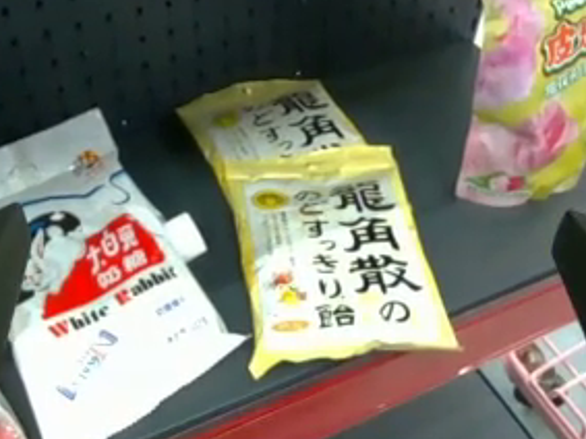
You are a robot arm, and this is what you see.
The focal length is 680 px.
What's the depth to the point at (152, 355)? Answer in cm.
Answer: About 39.8 cm.
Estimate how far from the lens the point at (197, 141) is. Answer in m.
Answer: Approximately 0.561 m.
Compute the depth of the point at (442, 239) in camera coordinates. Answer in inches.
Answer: Depth: 20.2 in.
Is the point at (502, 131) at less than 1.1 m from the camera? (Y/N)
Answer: Y
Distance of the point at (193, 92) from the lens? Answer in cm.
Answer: Roughly 59.5 cm.
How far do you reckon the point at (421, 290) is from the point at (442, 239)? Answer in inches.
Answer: Around 3.1 in, point to point.
